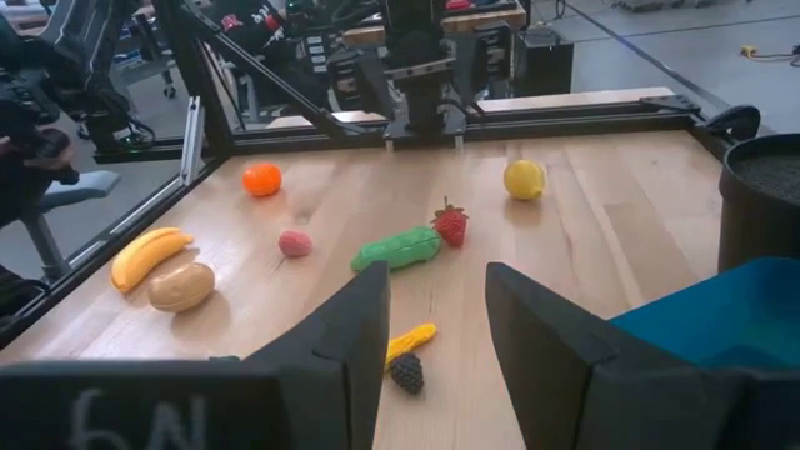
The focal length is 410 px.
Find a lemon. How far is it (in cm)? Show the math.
Location: (523, 176)
Edge pixels: (504, 180), (544, 180)
Size in the image = 544 - 504 = 40 px
True size: about 4.3 cm
Distance = focal length * true size / size in the image = 410 * 4.3 / 40 = 44.1 cm
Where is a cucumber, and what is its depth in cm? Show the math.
Location: (409, 248)
Edge pixels: (351, 263), (439, 239)
Size in the image = sqrt((439 - 351)^2 + (263 - 239)^2) = 91 px
True size: about 8.9 cm
Distance = focal length * true size / size in the image = 410 * 8.9 / 91 = 40.1 cm
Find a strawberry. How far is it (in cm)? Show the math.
Location: (448, 223)
Edge pixels: (443, 237), (461, 207)
Size in the image = sqrt((461 - 443)^2 + (237 - 207)^2) = 35 px
True size: about 3.6 cm
Distance = focal length * true size / size in the image = 410 * 3.6 / 35 = 42.2 cm
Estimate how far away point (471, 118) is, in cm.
65.9
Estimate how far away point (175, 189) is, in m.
0.63
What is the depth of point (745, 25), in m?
4.31
